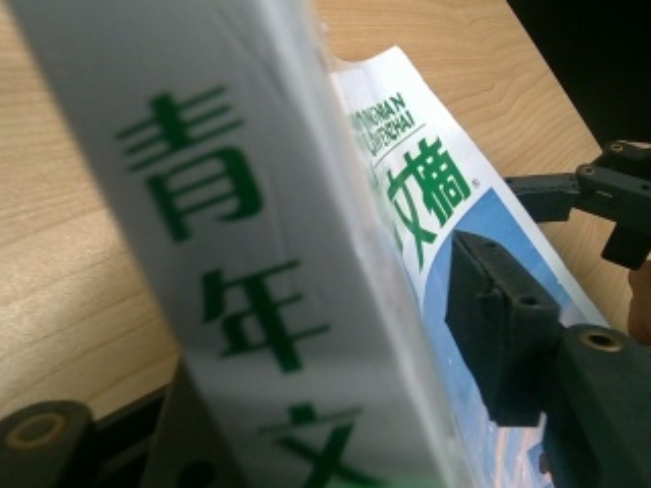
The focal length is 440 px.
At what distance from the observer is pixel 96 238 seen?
0.11 metres

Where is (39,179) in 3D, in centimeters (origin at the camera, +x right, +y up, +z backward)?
(-7.0, 1.6, -10.9)

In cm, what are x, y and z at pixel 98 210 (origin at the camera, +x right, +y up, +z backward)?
(-5.9, 0.9, -11.5)

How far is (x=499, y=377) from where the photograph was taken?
77 mm

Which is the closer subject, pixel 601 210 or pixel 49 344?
pixel 49 344

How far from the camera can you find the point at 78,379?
98 mm

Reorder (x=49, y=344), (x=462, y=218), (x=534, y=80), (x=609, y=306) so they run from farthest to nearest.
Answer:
(x=534, y=80)
(x=609, y=306)
(x=462, y=218)
(x=49, y=344)

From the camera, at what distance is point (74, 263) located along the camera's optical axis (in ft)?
0.35

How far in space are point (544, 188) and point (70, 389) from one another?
0.19m

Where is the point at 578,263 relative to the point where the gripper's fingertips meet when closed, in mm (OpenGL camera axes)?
(146, -6, -160)

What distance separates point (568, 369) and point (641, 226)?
15.3 centimetres

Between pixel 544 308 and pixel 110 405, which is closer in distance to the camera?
pixel 544 308

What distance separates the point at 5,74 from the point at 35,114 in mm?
13

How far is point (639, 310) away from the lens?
19.9 cm

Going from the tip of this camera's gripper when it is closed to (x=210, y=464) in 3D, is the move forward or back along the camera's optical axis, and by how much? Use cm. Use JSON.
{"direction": "back", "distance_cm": 6.2}

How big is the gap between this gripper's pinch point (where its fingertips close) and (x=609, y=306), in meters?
0.23

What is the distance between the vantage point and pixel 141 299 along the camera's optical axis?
0.368ft

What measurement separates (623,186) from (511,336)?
14.6 cm

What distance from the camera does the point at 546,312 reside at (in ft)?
0.23

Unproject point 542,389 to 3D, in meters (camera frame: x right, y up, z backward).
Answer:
(0.037, -0.025, -0.074)

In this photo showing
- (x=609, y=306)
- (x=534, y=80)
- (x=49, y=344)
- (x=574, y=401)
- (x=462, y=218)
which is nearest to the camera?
(x=574, y=401)

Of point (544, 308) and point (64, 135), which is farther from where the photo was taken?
point (64, 135)

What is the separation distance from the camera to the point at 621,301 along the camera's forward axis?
0.943ft

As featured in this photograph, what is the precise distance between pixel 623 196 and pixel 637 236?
2.4 cm

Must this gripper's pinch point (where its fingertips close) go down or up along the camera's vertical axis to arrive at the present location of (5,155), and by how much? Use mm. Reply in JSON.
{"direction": "up", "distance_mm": 28}

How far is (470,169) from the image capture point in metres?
0.18

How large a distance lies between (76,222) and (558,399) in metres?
0.11
